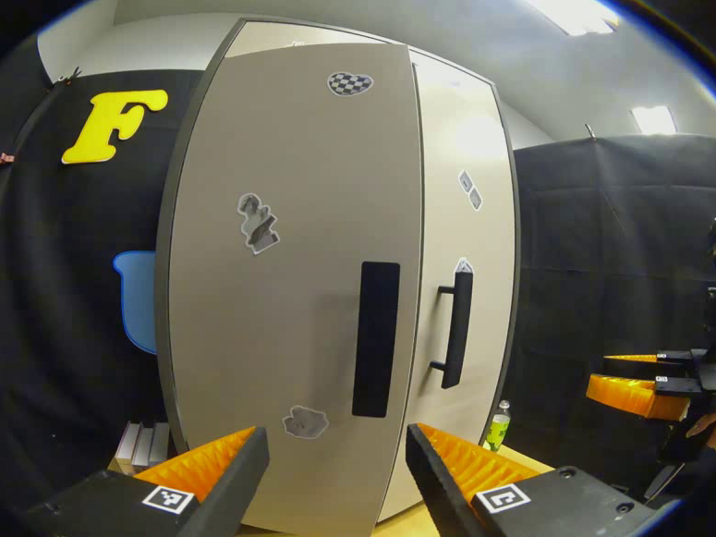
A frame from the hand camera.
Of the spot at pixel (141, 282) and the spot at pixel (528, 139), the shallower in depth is the spot at pixel (141, 282).
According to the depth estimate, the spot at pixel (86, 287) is 57cm from the camera.
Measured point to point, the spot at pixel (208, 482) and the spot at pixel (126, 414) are 93cm apart.
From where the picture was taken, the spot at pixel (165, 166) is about 71cm away.
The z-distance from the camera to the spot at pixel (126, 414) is 59cm.
